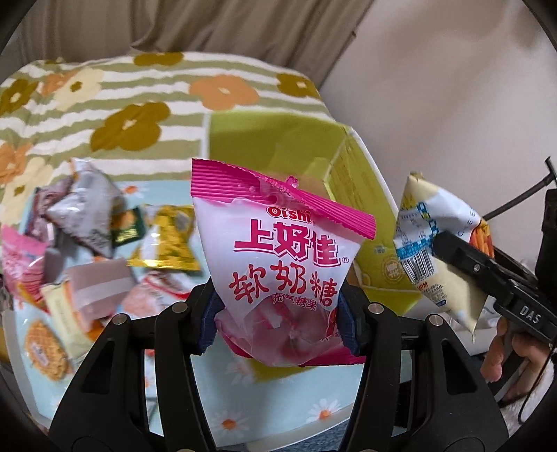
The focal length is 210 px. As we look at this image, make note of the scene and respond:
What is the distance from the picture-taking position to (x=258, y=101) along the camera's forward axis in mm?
784

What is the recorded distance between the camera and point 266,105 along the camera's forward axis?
30.93 inches

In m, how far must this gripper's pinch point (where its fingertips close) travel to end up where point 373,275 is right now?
0.245

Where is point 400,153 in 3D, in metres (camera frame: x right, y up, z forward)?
(0.507, 0.249, 0.761)

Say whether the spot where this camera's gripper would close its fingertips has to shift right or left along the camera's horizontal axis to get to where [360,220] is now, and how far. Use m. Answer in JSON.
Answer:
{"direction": "right", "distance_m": 0.038}

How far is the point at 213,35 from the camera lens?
85.0cm

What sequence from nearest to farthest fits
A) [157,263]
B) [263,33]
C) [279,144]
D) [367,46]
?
[157,263], [279,144], [367,46], [263,33]

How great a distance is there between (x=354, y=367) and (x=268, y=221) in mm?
336

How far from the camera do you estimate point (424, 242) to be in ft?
0.400

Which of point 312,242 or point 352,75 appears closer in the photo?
point 312,242

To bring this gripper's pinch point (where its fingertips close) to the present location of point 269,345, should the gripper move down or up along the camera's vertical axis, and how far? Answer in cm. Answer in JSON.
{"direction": "down", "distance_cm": 2.6}

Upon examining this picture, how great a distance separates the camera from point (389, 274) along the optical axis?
0.922 ft

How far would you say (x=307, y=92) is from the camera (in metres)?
0.935

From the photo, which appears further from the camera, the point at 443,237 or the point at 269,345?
the point at 443,237

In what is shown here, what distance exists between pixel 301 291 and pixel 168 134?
2.197 ft

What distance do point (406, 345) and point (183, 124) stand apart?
2.448 feet

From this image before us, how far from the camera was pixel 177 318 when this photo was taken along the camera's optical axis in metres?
0.065

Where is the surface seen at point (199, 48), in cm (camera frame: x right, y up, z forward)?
(-46.9, 97.9, 92.7)

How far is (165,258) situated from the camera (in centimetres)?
22.0

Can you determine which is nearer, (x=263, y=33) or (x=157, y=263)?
(x=157, y=263)

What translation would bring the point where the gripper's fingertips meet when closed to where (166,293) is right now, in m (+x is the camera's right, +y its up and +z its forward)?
(-0.111, -0.046, 0.051)

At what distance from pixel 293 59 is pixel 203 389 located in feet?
5.008

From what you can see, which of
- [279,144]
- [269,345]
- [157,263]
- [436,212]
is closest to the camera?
[269,345]

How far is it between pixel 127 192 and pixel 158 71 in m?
0.776

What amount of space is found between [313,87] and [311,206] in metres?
1.125

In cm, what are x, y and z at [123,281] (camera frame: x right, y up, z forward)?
(-18.7, -8.2, 19.8)

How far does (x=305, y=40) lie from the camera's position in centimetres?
97.2
